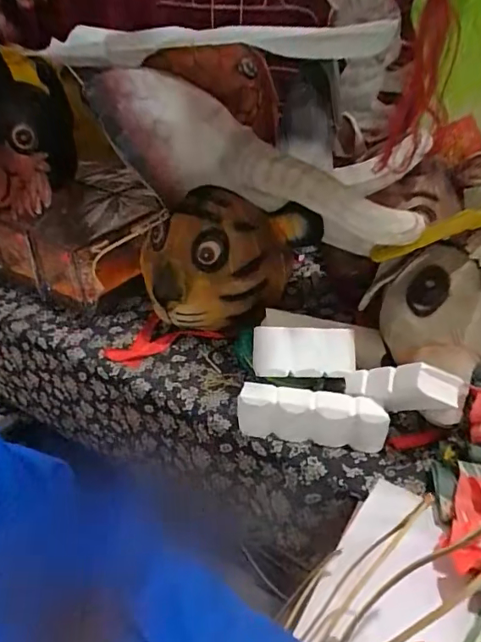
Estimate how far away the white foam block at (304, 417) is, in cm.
91.0
